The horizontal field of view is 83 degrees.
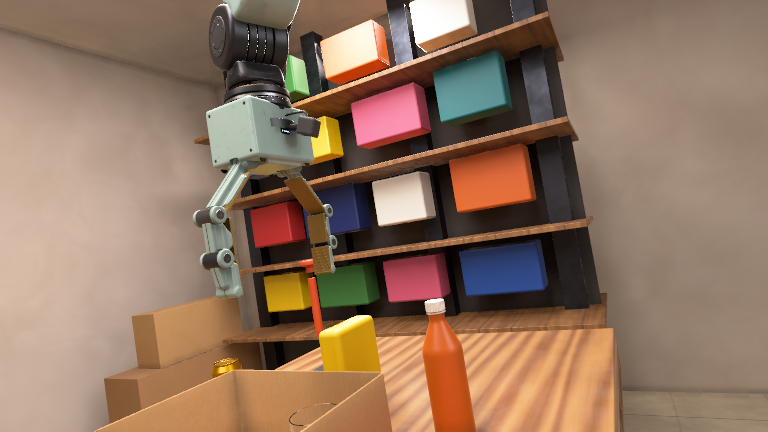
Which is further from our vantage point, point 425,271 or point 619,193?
point 619,193

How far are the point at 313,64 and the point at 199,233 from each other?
170.2 centimetres

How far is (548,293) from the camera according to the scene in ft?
6.929

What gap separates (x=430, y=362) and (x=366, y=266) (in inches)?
66.25

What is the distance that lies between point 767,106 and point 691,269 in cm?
86.4

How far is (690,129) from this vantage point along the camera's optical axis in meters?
2.254

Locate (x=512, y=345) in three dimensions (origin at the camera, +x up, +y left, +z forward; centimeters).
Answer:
(-34.1, -33.8, 114.6)

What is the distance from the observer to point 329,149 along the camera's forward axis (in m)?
2.404

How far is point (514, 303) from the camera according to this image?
2.189m

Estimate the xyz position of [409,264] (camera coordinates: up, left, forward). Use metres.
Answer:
(-0.245, -0.129, 2.199)

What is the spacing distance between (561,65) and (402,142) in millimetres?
1039

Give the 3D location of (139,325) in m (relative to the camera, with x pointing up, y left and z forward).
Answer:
(-0.612, 1.367, 2.434)

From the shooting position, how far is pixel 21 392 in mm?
2313

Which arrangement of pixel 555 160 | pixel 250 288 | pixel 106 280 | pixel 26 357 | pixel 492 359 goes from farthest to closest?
1. pixel 250 288
2. pixel 106 280
3. pixel 26 357
4. pixel 555 160
5. pixel 492 359

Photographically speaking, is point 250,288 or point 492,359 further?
point 250,288

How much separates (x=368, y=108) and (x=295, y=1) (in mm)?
1749

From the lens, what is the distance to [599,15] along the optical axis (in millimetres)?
2429

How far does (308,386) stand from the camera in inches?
29.39

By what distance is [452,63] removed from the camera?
6.811ft

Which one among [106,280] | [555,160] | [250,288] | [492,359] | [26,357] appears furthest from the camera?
[250,288]

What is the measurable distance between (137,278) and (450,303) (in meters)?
2.140

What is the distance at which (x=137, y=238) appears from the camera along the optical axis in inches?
118.36

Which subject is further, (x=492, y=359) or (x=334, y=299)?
(x=334, y=299)
